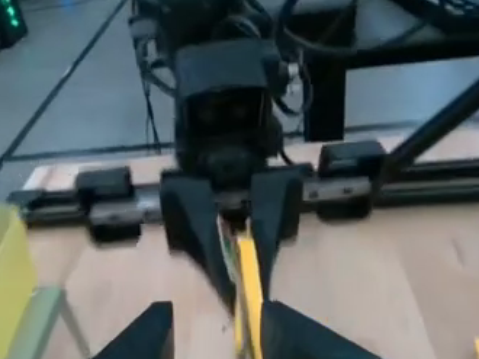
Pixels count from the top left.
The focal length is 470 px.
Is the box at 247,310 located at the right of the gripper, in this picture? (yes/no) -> Yes
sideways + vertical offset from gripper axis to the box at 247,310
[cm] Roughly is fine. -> Right 2 cm, then down 5 cm
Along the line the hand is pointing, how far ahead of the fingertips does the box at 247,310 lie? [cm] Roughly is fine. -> 9 cm
